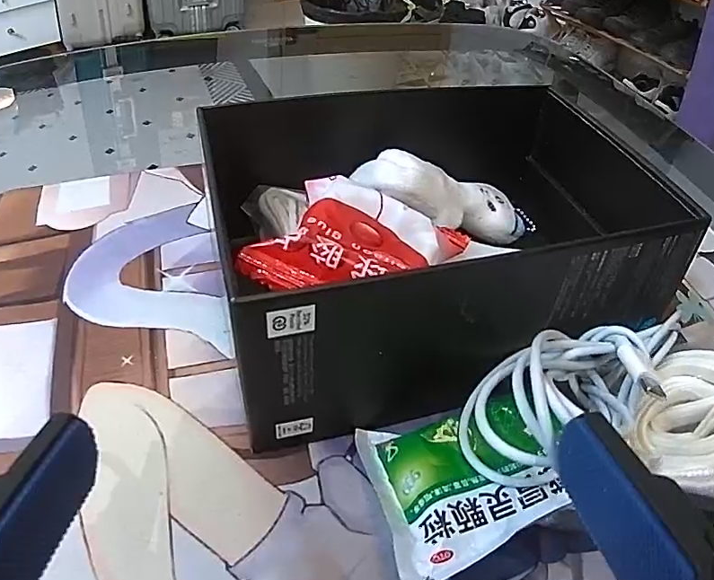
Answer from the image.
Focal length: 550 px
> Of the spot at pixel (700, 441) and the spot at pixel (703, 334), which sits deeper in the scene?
the spot at pixel (703, 334)
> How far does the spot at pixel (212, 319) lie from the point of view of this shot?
about 222 millimetres
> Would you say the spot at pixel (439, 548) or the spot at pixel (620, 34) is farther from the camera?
the spot at pixel (620, 34)
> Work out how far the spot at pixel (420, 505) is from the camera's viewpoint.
about 150 millimetres
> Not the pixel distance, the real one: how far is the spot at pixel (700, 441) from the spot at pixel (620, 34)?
about 1569 millimetres
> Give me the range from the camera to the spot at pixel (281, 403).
about 162 millimetres
